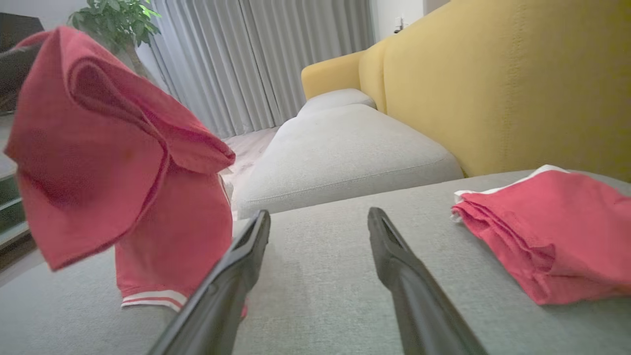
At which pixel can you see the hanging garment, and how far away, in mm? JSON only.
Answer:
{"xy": [98, 163], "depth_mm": 151}

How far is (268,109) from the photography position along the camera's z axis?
11.352 ft

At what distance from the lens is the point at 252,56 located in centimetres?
317.0

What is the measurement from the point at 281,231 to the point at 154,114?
0.21 meters

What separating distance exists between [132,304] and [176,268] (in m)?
0.10

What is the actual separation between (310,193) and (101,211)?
0.43m

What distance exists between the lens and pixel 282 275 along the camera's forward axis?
0.25m

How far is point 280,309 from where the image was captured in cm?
21.4

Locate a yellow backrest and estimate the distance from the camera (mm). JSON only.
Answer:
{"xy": [493, 89], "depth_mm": 443}

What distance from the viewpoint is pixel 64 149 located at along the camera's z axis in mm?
141

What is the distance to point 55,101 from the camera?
13.6 centimetres

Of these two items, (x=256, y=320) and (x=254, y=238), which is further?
(x=256, y=320)

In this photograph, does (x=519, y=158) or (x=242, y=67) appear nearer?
(x=519, y=158)

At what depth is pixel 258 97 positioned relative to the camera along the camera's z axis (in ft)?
11.15

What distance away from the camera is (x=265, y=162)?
747 millimetres

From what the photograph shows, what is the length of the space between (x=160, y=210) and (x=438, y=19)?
0.81 metres

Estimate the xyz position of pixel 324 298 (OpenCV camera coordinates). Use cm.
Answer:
(0.7, 8.9, 21.5)

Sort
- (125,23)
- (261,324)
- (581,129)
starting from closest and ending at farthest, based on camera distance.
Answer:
(261,324)
(581,129)
(125,23)

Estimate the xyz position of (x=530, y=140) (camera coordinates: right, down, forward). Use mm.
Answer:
(395, -105, 438)
